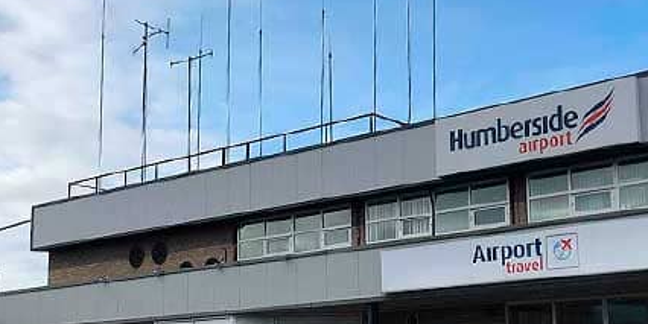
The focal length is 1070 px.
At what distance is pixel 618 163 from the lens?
20445mm

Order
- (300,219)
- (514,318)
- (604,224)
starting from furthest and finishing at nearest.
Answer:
(300,219), (514,318), (604,224)

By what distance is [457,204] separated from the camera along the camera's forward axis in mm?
23031

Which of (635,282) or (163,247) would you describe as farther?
(163,247)

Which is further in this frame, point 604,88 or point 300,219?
point 300,219

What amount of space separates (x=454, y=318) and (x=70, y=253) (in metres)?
13.8

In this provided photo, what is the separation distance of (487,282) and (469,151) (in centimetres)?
357

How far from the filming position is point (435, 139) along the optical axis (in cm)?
2276

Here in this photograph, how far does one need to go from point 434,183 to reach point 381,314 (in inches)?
141

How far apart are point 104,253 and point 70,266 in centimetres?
153

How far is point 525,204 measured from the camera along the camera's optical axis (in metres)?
21.7

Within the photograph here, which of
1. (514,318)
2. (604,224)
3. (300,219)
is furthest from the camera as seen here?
(300,219)

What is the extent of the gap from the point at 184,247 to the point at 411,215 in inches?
298

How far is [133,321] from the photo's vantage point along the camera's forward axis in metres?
27.1

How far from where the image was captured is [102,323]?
27722mm

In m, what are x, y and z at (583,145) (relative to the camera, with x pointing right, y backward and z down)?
(4.95, -20.21, -0.32)

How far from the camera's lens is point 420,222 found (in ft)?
77.4

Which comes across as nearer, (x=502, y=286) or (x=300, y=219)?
(x=502, y=286)

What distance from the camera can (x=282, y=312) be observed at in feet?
80.6

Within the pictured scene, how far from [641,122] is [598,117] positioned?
844 mm

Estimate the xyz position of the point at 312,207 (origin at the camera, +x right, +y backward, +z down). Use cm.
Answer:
(-27, -2583, 110)

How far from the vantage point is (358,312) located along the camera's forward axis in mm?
25045

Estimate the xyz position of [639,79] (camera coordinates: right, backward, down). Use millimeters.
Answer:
(5864, -19621, -1532)
